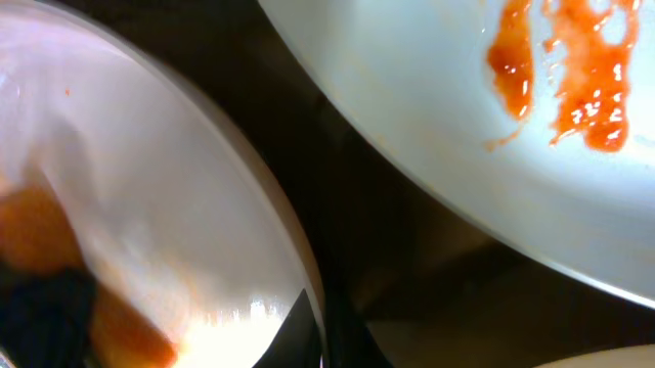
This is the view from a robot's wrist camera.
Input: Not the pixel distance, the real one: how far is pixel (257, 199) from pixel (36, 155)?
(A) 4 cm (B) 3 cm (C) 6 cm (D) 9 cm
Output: D
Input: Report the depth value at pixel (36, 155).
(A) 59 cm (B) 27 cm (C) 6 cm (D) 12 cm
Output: D
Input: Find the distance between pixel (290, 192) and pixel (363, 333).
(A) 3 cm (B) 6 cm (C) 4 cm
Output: C
